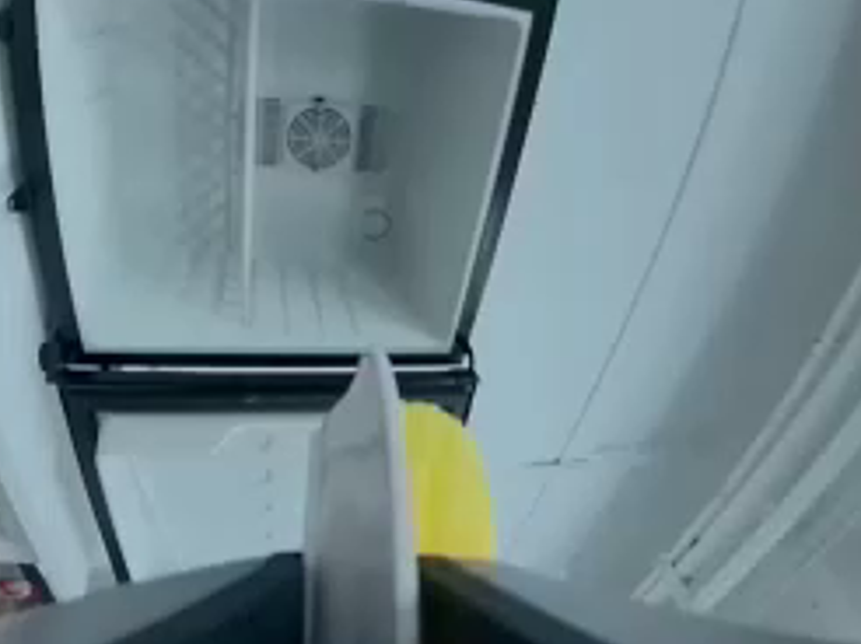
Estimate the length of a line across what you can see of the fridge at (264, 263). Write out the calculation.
Actual size ≈ 46.3 cm
Opposite edges: (38, 255), (489, 272)
Apparent size = √((489 - 38)² + (272 - 255)²) = 451 px
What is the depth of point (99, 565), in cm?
64.4
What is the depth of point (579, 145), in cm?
123.3
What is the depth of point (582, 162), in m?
1.260
